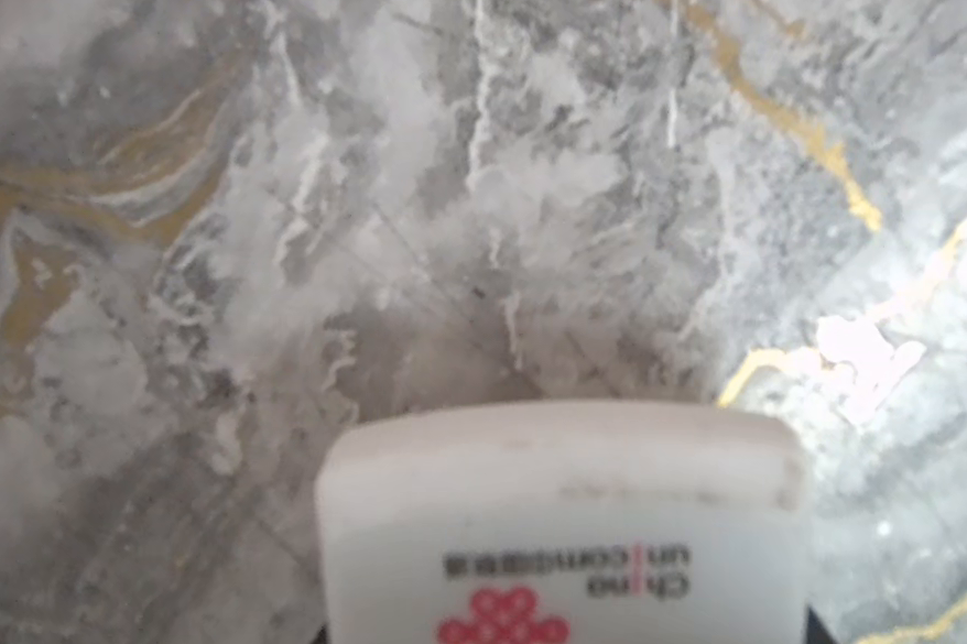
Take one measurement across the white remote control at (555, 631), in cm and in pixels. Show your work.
True size ≈ 4.7 cm
Edge pixels: (327, 631), (803, 631)
Size in the image = 803 − 327 = 476 px
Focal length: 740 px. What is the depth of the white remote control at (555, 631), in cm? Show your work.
Depth = focal length × true size / size in the image = 740 × 4.7 / 476 = 7.3 cm
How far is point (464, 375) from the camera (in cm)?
9.2
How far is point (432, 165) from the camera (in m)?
0.087
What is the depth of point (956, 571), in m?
0.099
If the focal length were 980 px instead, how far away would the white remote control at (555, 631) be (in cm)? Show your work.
Depth = focal length × true size / size in the image = 980 × 4.7 / 476 = 9.7 cm
